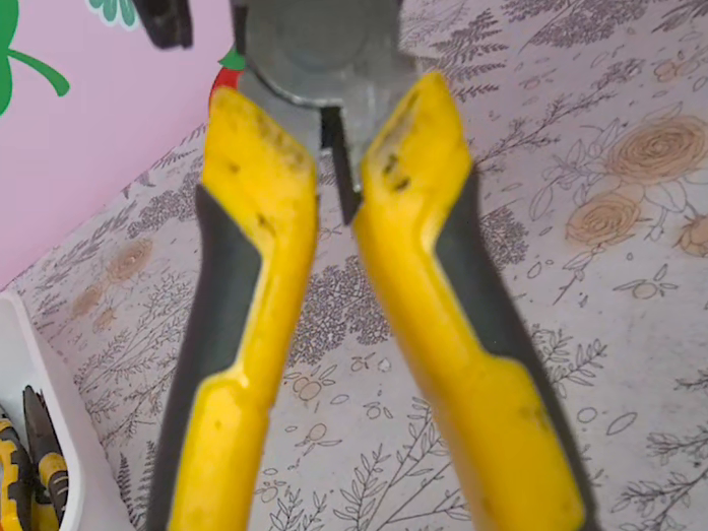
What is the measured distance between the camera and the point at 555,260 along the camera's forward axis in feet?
1.001

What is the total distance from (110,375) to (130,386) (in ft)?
0.084

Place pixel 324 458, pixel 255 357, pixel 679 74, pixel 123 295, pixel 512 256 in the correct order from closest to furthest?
pixel 255 357 < pixel 324 458 < pixel 512 256 < pixel 679 74 < pixel 123 295

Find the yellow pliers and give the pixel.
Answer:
(325, 39)

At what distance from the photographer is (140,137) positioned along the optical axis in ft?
1.863

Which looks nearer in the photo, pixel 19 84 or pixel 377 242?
pixel 377 242

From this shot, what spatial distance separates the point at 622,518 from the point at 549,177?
0.525 feet

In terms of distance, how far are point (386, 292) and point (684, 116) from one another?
0.976 ft

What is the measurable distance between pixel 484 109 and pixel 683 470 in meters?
0.221

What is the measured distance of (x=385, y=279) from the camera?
0.070 meters

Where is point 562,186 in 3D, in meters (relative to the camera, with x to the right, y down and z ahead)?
(0.088, -0.030, 0.333)

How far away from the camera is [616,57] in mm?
377

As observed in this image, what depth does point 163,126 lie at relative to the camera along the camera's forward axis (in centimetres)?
57.3

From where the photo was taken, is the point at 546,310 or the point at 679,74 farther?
the point at 679,74

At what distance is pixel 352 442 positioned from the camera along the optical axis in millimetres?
283

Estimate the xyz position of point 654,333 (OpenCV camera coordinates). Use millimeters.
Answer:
(102, 25, 264)

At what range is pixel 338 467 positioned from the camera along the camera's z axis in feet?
0.908

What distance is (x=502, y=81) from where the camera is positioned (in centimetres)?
40.6
